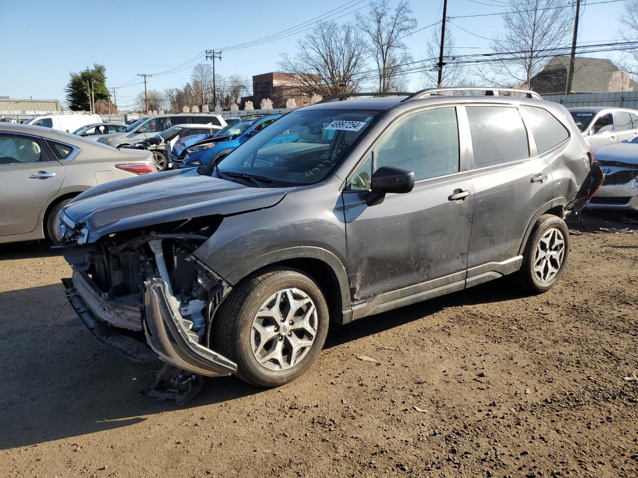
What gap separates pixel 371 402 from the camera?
328cm

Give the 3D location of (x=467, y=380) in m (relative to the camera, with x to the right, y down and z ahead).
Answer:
(1.04, 1.00, 3.53)

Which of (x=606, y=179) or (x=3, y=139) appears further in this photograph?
(x=606, y=179)

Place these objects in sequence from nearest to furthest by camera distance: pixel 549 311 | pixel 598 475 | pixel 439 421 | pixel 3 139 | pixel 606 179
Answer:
pixel 598 475 → pixel 439 421 → pixel 549 311 → pixel 3 139 → pixel 606 179

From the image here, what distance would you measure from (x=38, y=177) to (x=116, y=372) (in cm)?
368

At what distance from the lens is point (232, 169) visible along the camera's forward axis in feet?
13.9

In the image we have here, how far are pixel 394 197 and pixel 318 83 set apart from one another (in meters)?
50.6

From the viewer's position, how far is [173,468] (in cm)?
268

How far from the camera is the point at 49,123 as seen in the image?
27.7 metres

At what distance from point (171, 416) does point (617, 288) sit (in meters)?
4.68

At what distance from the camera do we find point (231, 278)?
3.06 m

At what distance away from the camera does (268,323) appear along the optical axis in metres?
3.27

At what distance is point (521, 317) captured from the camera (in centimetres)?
460

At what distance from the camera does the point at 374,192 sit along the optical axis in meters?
3.59

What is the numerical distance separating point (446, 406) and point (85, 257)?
8.84ft

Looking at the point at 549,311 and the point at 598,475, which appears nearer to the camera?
the point at 598,475

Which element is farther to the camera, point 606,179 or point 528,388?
point 606,179

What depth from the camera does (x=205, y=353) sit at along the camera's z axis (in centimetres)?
291

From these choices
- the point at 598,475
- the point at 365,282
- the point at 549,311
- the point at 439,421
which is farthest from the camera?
the point at 549,311

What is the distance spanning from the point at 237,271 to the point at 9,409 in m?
1.73

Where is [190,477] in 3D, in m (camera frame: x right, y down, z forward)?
(-0.67, 1.24, 2.60)

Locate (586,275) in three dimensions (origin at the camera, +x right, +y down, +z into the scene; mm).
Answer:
(3079, 416, 5793)

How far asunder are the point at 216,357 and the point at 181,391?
0.55m
